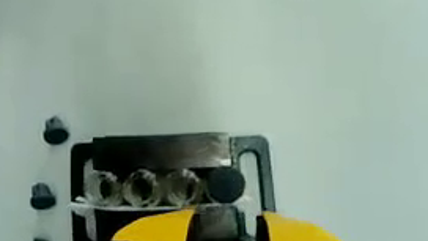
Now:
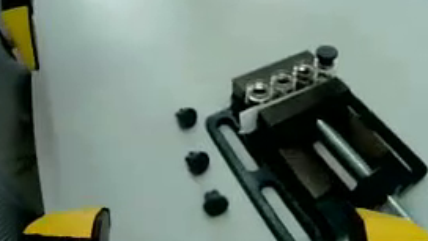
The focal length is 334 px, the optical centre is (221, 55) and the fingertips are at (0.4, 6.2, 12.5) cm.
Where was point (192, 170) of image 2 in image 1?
[34, 204]
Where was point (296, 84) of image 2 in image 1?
[161, 199]
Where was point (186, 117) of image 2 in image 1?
[53, 135]
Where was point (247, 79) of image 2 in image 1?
[104, 158]
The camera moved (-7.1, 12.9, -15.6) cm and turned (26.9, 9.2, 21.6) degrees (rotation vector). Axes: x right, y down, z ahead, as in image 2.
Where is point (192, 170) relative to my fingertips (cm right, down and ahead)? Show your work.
In image 1: (34, 204)
Lens distortion: too large to triangulate
Estimated depth ≈ 25.2 cm
Right of the camera ≈ -2.3 cm
Down from the camera ≈ 9.1 cm
Offset = (right, down, depth) − fingertips = (-2.3, 9.1, 25.2) − (0.4, 6.2, 12.5) = (-2.7, 2.9, 12.7) cm
Between the fingers? no
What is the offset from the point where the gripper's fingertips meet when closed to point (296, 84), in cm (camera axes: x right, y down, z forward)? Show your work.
In image 1: (161, 199)
Lens distortion: noticeable, but triangulation still works here
With the camera's turn undone = (161, 199) rotated by (-26.9, -9.2, -21.6) degrees = (190, 500)
Parallax in y = 500 − 84 = 416 px
Pixels from centre = 500 − 55 = 445 px
Depth = (focal length × move down − pixels from centre × move ahead) / parallax = (334 × 12.9 − 445 × (-15.6)) / 416 = (4308.6 − (-6942)) / 416 = 11250.6 / 416 = 27.0 cm
Right of the camera = (x − centre x) × depth / focal length = (296 − 221) × 27.0 / 334 = 6.1 cm
Down from the camera = (y − centre y) × depth / focal length = (84 − 55) × 27.0 / 334 = 2.3 cm
Offset = (right, down, depth) − fingertips = (6.1, 2.3, 27.0) − (0.4, 6.2, 12.5) = (5.7, -3.9, 14.5) cm
Between the fingers? no
